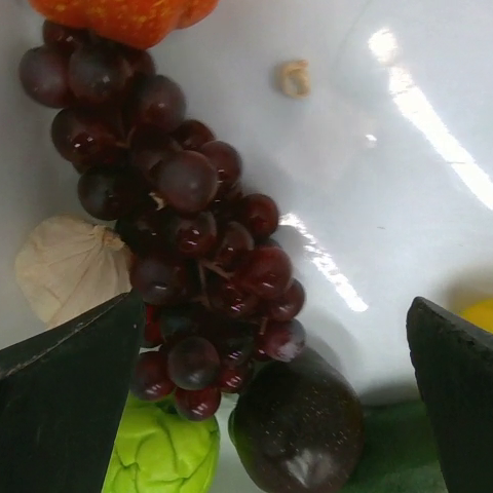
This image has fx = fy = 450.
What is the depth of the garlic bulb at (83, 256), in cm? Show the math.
Real size ≈ 4.2 cm
Edge pixels: (19, 288), (120, 239)
Size in pixels = √((120 − 19)² + (288 − 239)²) = 112 px
Distance from the camera = focal length × real size / size in pixels = 450 × 4.2 / 112 = 16.9 cm
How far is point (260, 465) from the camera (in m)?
0.198
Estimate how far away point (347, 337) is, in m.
0.230
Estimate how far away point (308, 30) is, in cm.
16.9
